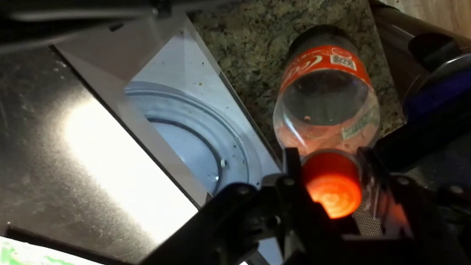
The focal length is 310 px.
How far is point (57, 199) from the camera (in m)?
0.181
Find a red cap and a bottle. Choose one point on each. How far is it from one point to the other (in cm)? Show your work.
Red cap: pixel (331, 177), depth: about 14.8 cm
Bottle: pixel (327, 105), depth: about 19.5 cm
Gap in the image plane: about 4.0 cm
Depth gap = 19.5 - 14.8 = 4.7 cm
Distance = sqrt(gap in the image plane^2 + depth gap^2) = sqrt(4.0^2 + 4.7^2) = 6.2 cm
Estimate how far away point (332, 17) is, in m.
0.421
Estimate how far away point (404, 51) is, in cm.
79.7
